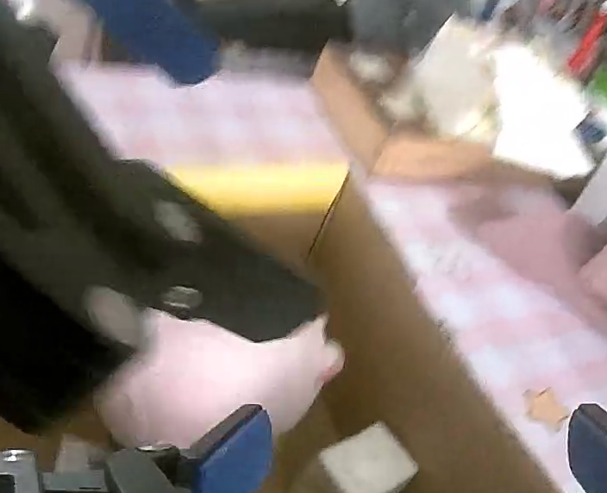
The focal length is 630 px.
- Which has the larger depth value, the spot at (154, 197) or the spot at (328, 146)? Use a full sentence.
- Comparing how far the spot at (154, 197) and the spot at (328, 146) are from the camera, the farther is the spot at (328, 146).
- Please tell me the depth of the spot at (329, 406) as seen from the camera. Use inches. Tell me briefly.
- The depth of the spot at (329, 406) is 13.0 in.
- what is distance of the spot at (409, 234) to the camera
Use inches. Use a full sentence.
- The spot at (409, 234) lies at roughly 19.1 in from the camera.
